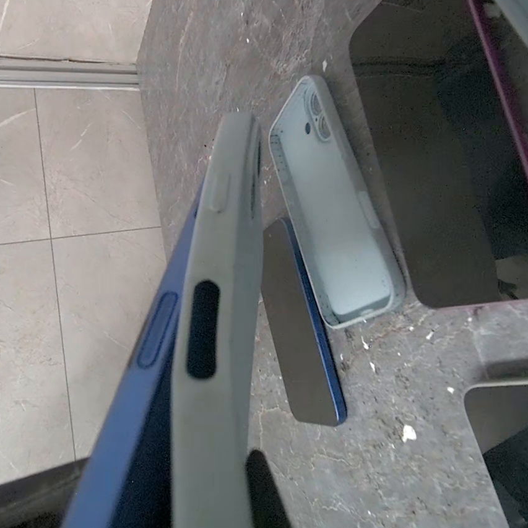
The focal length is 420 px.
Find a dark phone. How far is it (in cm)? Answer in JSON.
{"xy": [466, 191], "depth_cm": 18.5}
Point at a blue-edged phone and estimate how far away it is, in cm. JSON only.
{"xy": [103, 524], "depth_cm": 5.8}
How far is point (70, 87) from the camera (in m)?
0.788
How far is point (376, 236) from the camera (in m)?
0.240
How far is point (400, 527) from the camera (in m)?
0.251
